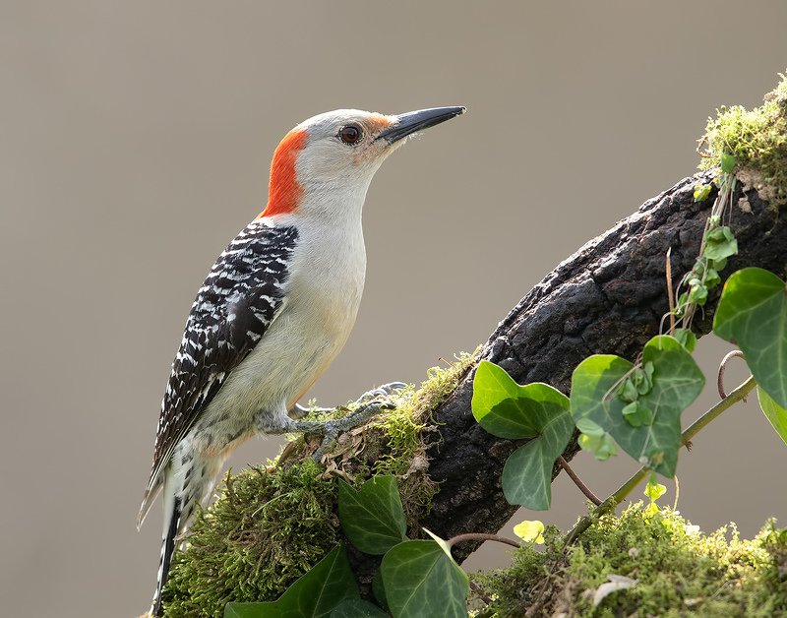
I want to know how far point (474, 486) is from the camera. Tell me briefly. Point (474, 486) sits 45.7 centimeters from the camera.
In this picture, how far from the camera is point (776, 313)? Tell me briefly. The camera is separated from point (776, 313) by 38.5 centimeters.
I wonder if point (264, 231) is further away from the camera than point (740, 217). yes
